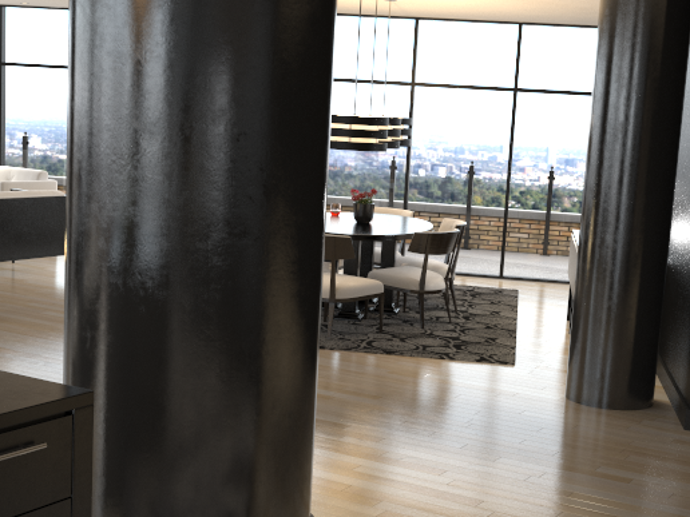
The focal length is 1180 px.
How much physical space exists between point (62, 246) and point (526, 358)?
502cm

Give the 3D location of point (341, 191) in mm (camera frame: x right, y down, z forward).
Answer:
(-34, -734, 13081)

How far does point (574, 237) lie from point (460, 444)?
14.2 ft

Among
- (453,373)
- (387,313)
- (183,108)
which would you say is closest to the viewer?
(183,108)

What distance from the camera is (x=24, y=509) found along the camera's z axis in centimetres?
250

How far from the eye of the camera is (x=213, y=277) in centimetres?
385

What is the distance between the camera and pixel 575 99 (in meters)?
12.5

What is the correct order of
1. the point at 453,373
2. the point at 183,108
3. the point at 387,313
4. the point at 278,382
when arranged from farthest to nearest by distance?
the point at 387,313, the point at 453,373, the point at 278,382, the point at 183,108

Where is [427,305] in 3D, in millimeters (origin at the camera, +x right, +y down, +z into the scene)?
(746, 426, 10668)

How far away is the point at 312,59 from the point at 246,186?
1.57 feet

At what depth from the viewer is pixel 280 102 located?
3.87 meters

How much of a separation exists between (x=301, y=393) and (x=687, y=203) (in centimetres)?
430

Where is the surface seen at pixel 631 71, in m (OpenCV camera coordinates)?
(1.68, -1.10, 6.95)

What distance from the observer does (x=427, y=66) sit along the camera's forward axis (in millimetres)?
12765

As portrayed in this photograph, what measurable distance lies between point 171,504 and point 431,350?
4.84 m

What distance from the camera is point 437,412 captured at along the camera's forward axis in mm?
6899

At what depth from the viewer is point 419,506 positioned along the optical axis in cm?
520

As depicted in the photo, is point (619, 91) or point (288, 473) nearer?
point (288, 473)

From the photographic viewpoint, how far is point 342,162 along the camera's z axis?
1304 cm

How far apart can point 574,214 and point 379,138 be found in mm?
4212

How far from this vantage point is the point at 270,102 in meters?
3.85

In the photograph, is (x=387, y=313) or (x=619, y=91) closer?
(x=619, y=91)

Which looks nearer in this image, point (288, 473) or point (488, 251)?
point (288, 473)
